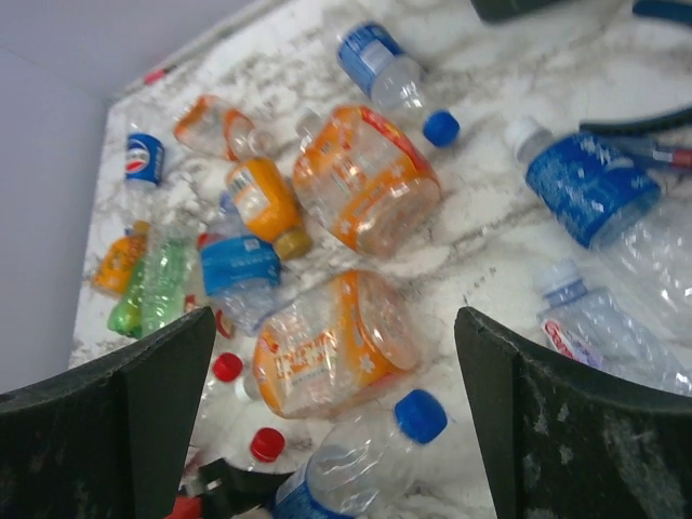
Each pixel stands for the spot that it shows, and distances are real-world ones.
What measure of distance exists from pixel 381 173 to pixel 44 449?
13.41 inches

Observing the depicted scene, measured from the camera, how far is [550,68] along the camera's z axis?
38.0 centimetres

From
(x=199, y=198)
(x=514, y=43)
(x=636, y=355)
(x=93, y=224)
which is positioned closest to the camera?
(x=636, y=355)

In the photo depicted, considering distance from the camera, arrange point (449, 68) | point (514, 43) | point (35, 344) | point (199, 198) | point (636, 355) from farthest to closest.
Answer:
point (35, 344)
point (199, 198)
point (449, 68)
point (514, 43)
point (636, 355)

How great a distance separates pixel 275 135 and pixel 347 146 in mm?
167

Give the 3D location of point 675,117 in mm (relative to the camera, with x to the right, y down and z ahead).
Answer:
(241, -108, 310)

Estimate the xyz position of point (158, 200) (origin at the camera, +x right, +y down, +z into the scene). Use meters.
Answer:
(-0.309, -0.100, 0.682)

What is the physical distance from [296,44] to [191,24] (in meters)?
0.256

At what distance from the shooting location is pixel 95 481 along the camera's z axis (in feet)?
0.263

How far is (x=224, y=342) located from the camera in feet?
1.706

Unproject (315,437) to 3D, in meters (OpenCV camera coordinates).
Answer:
(-0.035, 0.180, 0.435)

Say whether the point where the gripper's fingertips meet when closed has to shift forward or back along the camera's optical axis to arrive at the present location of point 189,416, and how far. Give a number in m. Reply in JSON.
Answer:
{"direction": "back", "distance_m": 0.023}

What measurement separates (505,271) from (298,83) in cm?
37.3

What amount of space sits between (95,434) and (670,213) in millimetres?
352

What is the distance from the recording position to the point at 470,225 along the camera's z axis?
0.391 meters

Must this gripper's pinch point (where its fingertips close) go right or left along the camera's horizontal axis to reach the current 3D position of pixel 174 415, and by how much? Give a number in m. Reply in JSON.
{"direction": "left", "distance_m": 0.042}

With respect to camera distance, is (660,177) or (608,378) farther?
(660,177)

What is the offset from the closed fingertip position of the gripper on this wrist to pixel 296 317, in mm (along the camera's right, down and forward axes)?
(-44, 32, 253)

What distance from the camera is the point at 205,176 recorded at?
627mm

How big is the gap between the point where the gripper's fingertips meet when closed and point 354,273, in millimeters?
224

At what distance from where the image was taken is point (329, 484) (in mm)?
273

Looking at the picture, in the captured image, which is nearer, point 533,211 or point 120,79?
point 533,211

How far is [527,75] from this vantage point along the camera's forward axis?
391 millimetres

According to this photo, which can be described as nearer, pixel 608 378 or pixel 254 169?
pixel 608 378

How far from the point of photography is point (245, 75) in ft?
2.061

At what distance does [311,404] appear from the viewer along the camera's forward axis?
369 millimetres

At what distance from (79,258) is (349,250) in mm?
629
